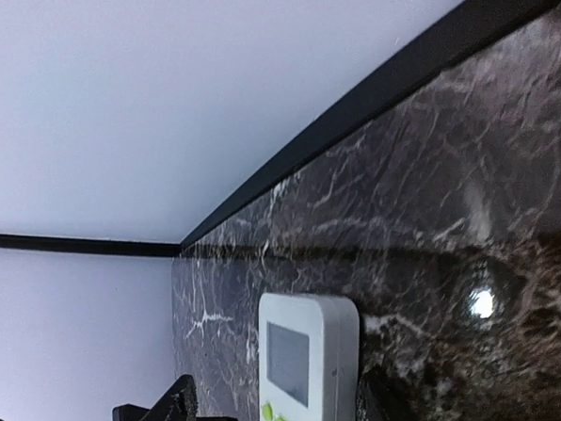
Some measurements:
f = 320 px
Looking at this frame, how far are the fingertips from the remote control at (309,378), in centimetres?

Around 1.2 centimetres.

